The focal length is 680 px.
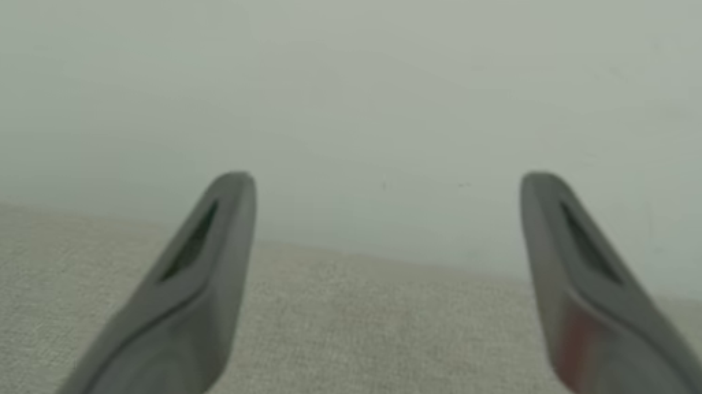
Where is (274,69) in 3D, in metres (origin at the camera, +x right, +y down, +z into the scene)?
(-0.067, -0.113, 0.582)

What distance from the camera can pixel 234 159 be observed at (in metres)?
0.627

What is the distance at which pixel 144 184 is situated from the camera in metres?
0.660

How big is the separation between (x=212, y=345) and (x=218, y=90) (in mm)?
538

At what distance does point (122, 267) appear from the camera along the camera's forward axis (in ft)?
1.304

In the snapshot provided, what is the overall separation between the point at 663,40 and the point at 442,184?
21.8 centimetres

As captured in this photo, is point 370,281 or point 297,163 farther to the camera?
point 297,163

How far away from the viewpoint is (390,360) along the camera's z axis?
333 millimetres

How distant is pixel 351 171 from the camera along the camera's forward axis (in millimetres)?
611

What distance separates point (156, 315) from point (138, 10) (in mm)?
558

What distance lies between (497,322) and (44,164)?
1.647 feet

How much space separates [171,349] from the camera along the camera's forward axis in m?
0.081

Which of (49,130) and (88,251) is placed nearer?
(88,251)

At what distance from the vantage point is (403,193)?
609 mm

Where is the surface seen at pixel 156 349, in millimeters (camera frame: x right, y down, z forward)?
(-23, 18, 79)

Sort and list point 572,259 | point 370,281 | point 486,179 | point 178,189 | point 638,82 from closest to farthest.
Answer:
point 572,259, point 370,281, point 638,82, point 486,179, point 178,189

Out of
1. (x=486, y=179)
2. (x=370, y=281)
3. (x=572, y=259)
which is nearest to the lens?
(x=572, y=259)

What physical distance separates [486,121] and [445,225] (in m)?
0.107

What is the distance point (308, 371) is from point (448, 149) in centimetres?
31.0

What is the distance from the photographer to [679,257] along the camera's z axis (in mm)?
585

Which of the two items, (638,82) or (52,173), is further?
(52,173)

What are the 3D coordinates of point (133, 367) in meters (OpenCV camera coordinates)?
(-0.024, 0.019, 0.077)

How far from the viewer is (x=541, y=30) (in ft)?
1.721
